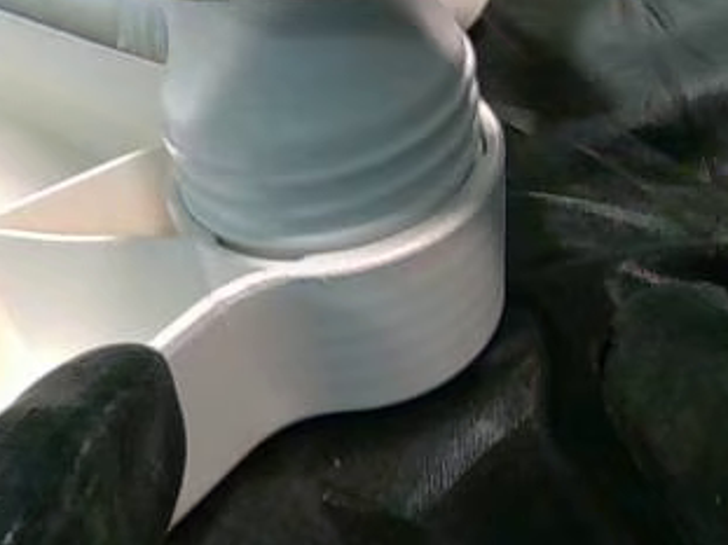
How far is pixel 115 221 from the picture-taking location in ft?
0.511

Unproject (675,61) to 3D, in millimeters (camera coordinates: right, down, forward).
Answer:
(65, -44, 200)

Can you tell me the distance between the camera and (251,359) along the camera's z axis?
13.7 cm

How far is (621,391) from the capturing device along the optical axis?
101 mm

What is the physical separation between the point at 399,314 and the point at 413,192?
1.8 cm

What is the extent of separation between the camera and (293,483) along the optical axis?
141 millimetres

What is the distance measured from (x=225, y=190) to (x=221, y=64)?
0.019m

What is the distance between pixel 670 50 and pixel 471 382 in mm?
97

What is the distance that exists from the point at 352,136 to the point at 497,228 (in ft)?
0.103

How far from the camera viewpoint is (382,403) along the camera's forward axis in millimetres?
146

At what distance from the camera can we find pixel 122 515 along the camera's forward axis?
3.06 inches

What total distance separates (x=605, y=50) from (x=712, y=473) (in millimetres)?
144

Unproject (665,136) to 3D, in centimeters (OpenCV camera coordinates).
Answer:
(5.8, -2.6, 18.4)

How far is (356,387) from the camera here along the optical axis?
14.5 cm

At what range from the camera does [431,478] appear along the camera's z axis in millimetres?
138

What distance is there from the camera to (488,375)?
14.8 centimetres

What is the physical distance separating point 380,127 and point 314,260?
0.86 inches

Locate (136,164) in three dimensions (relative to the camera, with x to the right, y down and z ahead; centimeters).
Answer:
(-3.7, -1.7, 15.2)
